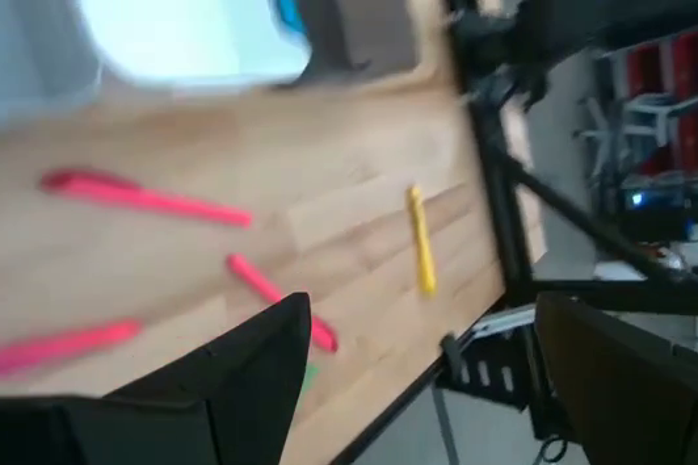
Which way, left or right, should the red marker @ x=92, y=185 be dragged across the image to reach the yellow marker @ x=416, y=204?

right

With respect to the camera, is the red marker @ x=92, y=185 moved farther or closer when it's brought to the yellow marker @ x=416, y=204?

farther

